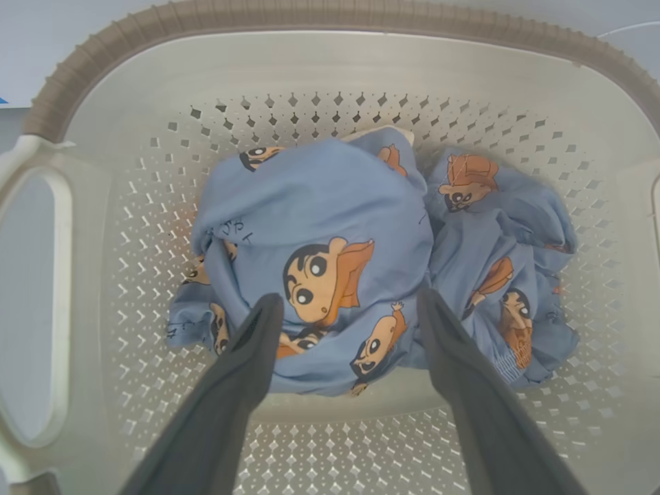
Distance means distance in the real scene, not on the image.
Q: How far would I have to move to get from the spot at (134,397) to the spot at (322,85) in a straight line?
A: roughly 6.7 inches
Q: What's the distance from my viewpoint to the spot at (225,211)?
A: The spot at (225,211) sits about 6.6 inches away.
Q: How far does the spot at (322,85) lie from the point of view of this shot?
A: It's 6.7 inches away.
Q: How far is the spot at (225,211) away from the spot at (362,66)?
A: It's about 3.8 inches.
